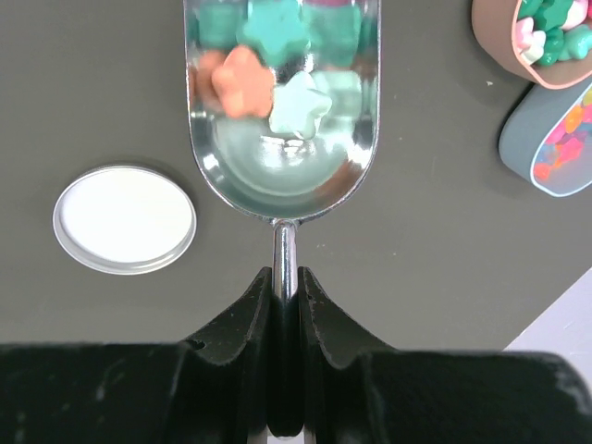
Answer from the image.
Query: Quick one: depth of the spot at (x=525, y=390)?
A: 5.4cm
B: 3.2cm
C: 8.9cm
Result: B
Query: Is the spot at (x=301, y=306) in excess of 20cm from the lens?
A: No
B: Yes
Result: A
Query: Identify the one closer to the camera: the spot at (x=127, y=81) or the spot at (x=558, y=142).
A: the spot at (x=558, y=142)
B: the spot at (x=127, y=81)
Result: B
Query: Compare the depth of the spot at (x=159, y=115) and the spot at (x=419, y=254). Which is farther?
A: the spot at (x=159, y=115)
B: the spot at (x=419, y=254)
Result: B
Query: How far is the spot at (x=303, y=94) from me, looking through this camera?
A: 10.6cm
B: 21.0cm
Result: A
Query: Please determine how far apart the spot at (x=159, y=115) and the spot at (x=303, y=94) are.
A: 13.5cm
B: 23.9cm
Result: A
